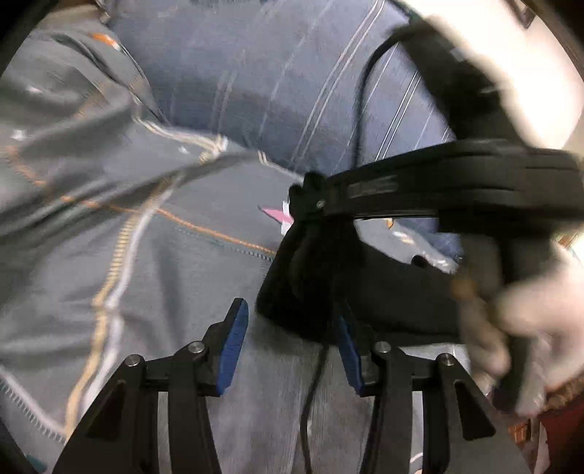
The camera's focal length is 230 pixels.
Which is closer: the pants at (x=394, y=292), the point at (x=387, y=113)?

the pants at (x=394, y=292)

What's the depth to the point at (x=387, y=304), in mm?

223 millimetres

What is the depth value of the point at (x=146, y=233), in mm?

152 millimetres

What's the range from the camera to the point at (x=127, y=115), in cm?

19.5 centimetres

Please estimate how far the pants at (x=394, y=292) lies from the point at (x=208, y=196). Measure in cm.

22.9 centimetres

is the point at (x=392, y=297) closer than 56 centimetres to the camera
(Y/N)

Y

